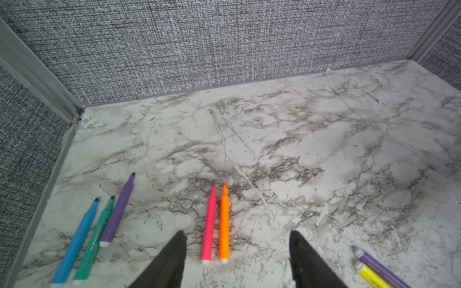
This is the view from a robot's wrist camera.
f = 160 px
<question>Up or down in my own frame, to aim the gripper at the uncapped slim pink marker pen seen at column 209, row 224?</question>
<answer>down</answer>
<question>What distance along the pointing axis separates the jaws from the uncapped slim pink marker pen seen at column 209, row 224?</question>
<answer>about 4.9 inches</answer>
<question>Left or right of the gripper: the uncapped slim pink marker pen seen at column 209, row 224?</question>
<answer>left</answer>
